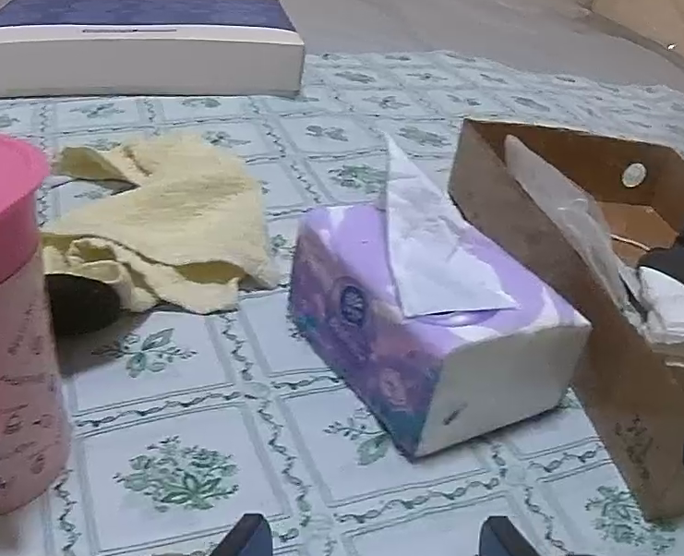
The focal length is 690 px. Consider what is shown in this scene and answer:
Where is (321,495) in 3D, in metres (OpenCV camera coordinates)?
(-0.009, 0.094, 0.289)

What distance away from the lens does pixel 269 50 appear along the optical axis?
2.189ft

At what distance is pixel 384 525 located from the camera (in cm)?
28.0

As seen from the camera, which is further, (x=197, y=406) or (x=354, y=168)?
(x=354, y=168)

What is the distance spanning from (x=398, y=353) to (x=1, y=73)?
0.534 metres

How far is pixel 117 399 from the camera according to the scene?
1.060 feet

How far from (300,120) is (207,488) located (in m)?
0.430

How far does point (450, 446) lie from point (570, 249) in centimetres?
13.6

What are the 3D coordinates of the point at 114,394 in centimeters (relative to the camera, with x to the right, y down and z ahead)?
(-11.4, 5.6, 32.6)

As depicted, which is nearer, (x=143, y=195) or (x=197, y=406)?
(x=197, y=406)

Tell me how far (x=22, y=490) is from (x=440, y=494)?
0.185 m

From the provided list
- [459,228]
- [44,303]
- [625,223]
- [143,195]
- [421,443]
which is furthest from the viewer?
[625,223]

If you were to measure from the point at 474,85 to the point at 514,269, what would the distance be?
1.775ft

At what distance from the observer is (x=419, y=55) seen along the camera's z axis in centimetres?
91.5

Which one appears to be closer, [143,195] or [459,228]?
[459,228]

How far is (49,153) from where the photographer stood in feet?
1.753

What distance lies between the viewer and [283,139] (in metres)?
0.602

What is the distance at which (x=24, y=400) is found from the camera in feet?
0.807

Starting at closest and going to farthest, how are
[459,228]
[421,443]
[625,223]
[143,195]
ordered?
[421,443] < [459,228] < [143,195] < [625,223]

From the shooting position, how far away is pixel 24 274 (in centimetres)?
22.9

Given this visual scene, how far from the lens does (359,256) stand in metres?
0.339

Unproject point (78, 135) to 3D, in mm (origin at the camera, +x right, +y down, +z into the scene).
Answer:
(-231, -129, 567)

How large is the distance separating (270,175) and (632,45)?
1.232 m
